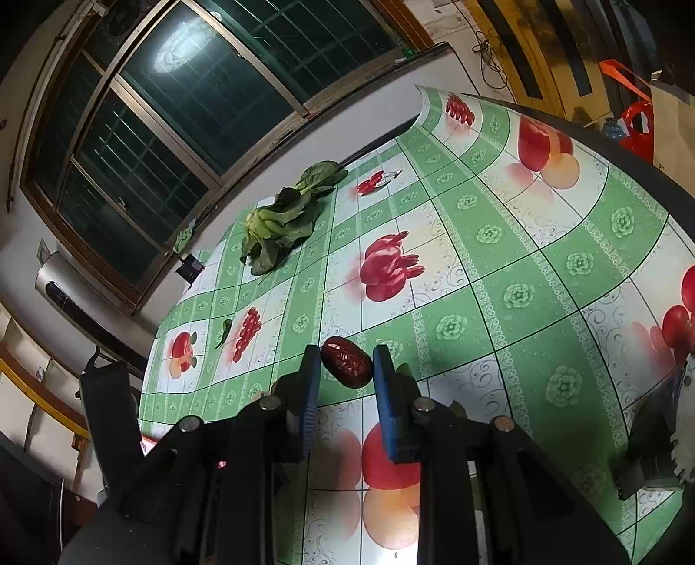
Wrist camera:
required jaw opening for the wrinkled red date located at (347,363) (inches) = 0.7
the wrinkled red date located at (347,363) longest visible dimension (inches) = 1.1
